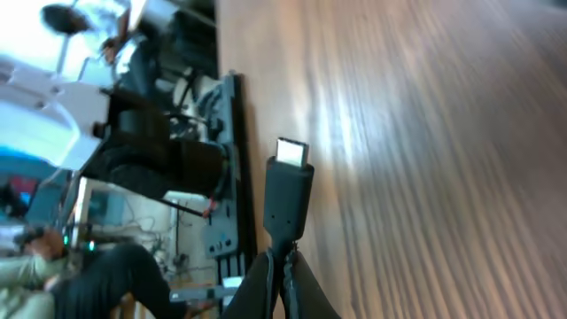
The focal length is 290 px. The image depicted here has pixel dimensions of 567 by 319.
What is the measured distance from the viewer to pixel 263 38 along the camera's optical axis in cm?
38.5

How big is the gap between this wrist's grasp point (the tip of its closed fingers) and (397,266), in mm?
133

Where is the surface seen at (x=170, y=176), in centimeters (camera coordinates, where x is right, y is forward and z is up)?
(-10.8, 28.1, -1.8)

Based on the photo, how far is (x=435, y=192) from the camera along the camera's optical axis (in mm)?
185

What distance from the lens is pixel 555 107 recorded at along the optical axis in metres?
0.149

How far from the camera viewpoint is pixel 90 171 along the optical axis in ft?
0.786

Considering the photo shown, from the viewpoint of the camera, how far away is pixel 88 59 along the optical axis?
97.60 inches

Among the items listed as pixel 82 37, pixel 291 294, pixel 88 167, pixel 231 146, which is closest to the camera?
pixel 291 294

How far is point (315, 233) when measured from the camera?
0.252 m

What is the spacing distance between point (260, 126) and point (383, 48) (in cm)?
16.5

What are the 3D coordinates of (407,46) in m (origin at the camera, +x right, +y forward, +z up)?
(0.098, 0.221, 0.087)

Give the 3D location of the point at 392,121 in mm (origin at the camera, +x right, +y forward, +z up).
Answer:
(85, 218, 28)

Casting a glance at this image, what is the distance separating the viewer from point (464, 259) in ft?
0.543

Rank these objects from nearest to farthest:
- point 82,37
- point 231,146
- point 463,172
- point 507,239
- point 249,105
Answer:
point 507,239
point 463,172
point 231,146
point 249,105
point 82,37

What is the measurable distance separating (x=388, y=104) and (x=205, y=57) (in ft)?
6.859

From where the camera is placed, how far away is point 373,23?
250 millimetres

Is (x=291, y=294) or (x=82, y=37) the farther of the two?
(x=82, y=37)

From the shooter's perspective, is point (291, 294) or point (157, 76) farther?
point (157, 76)

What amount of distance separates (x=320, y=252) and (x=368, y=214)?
5.7 centimetres

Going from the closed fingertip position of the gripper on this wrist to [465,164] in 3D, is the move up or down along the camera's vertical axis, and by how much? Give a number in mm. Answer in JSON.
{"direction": "up", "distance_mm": 31}

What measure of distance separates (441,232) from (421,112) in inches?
3.23

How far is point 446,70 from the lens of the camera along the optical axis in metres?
0.195

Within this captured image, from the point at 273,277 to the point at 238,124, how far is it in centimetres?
30.3

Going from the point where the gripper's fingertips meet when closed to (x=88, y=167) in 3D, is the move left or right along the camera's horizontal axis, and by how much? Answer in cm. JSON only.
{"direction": "left", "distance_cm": 16.0}

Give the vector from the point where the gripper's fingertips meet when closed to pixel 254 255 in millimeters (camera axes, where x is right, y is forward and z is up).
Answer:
(-27, 204, -66)

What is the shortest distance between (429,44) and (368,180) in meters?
0.109

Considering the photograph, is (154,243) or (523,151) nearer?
(523,151)
